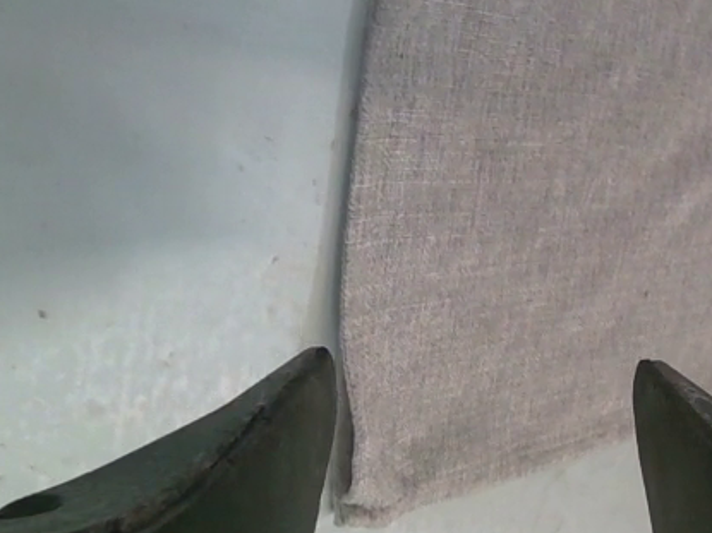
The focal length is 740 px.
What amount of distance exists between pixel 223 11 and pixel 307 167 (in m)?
0.04

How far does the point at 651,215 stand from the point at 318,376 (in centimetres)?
15.5

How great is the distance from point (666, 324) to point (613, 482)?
0.07 m

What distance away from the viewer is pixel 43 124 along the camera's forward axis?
0.490ft

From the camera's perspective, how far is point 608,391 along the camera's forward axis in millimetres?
263

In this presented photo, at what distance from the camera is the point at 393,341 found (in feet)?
0.67

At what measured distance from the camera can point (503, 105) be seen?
0.648 ft

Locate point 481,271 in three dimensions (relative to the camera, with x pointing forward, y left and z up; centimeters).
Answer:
(21.2, -3.7, -0.1)

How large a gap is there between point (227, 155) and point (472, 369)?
10.1 cm

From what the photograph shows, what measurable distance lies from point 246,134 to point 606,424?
17.9cm

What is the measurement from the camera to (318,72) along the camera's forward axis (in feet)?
0.56

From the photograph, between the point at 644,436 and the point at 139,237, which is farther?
the point at 139,237

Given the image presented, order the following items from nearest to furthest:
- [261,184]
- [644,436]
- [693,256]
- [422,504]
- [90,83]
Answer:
[644,436]
[90,83]
[261,184]
[422,504]
[693,256]

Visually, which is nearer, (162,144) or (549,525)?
(162,144)

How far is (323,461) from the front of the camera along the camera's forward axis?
14.2 centimetres

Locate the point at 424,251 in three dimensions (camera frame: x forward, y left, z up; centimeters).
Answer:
(20.0, -1.9, 0.4)

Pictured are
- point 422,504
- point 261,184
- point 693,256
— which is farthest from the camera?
point 693,256

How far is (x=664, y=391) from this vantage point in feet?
0.38

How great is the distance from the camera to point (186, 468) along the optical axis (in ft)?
0.30

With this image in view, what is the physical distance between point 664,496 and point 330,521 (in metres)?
0.12

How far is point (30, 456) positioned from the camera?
169 millimetres

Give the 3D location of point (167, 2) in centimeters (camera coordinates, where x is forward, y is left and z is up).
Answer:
(15.2, 3.5, 5.1)

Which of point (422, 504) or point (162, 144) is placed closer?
point (162, 144)
